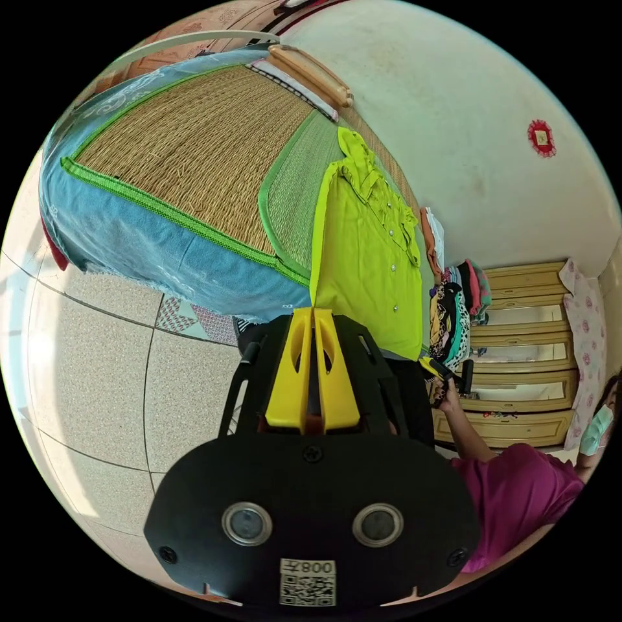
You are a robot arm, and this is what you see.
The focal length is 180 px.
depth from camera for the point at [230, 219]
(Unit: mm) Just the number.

213

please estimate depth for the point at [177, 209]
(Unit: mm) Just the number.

159

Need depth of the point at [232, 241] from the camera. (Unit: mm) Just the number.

214

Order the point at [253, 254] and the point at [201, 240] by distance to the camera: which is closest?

point at [201, 240]

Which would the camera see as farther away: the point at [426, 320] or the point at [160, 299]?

point at [426, 320]

